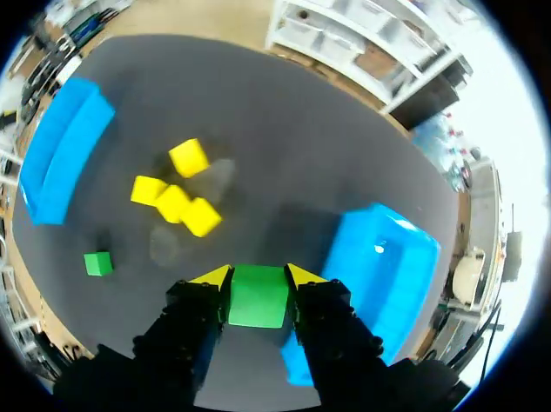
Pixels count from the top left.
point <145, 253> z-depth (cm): 18.4
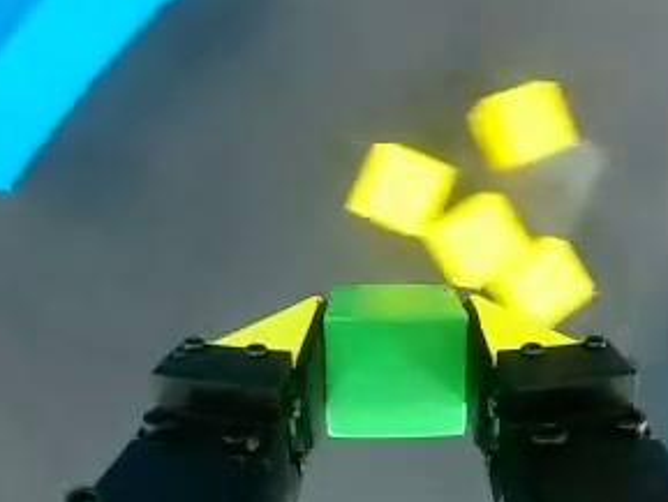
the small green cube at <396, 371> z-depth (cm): 10.4
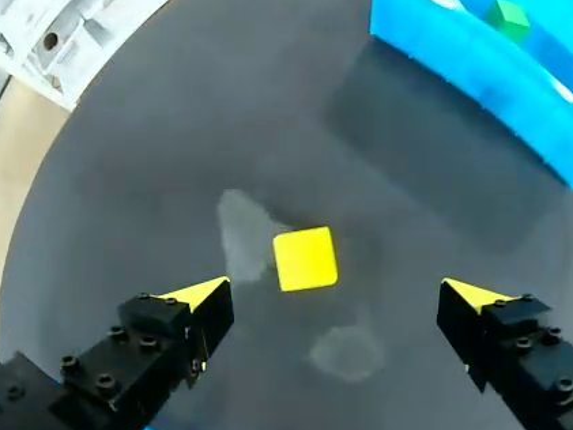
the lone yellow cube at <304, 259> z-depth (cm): 15.4
